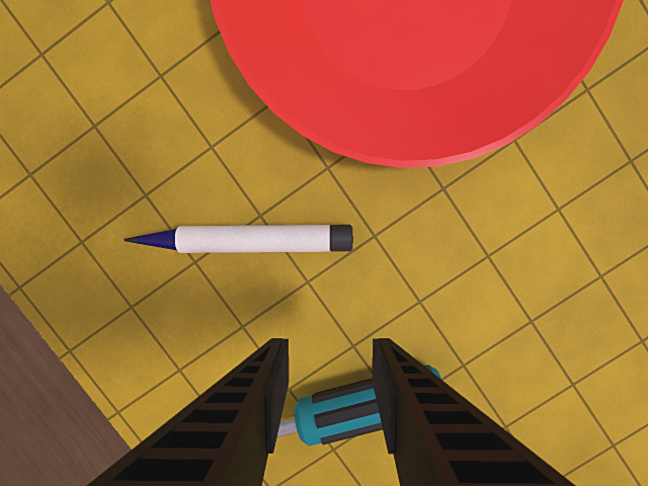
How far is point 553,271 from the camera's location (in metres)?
0.192

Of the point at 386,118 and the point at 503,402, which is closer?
the point at 386,118

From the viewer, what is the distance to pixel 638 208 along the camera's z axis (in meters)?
0.188

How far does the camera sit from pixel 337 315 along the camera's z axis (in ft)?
0.640

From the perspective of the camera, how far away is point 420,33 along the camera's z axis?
17.7 centimetres

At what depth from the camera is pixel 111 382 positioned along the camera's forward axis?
0.657 ft

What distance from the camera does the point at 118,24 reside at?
181 mm

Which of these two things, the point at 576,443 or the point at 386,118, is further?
the point at 576,443

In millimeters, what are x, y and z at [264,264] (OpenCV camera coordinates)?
(-30, 11, 193)

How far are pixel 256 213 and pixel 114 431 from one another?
1.137 meters

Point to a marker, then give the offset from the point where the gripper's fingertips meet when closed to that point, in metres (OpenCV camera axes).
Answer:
(251,238), offset (-0.036, -0.040, 0.055)

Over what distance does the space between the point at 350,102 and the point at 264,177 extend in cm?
5.4

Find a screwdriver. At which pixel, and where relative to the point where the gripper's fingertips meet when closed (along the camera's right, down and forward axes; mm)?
(335,414), offset (3, 41, 54)

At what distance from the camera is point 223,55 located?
0.182m

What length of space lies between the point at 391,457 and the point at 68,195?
0.212m

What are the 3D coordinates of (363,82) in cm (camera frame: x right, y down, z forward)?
(1.9, -7.5, 17.9)

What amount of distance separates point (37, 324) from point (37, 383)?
1092 mm

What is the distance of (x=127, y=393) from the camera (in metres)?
0.201
